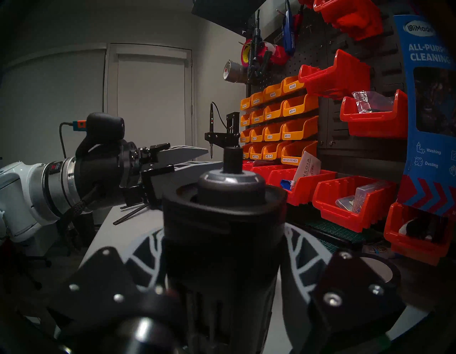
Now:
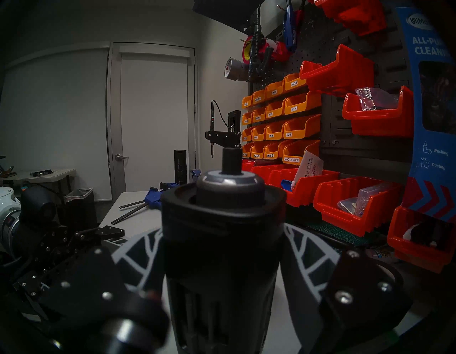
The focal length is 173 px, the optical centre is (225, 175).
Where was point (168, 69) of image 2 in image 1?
[166, 70]
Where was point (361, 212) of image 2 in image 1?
[358, 209]
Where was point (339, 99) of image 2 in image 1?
[336, 101]
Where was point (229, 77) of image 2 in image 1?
[227, 79]
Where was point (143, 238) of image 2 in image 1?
on the gripper
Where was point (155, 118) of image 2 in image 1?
[152, 119]
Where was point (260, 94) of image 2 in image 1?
[258, 96]
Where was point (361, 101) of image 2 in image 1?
[358, 103]
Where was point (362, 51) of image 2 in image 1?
[359, 55]
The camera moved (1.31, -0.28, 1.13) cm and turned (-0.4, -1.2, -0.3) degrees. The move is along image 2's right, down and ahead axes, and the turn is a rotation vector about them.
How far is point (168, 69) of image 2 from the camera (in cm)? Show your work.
Same point in image 1: (166, 70)
Lens distortion: too large to triangulate
Estimated depth ≈ 213.2 cm
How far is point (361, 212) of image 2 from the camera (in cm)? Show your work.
Same point in image 1: (358, 209)
Lens distortion: too large to triangulate
Estimated depth ≈ 25.8 cm
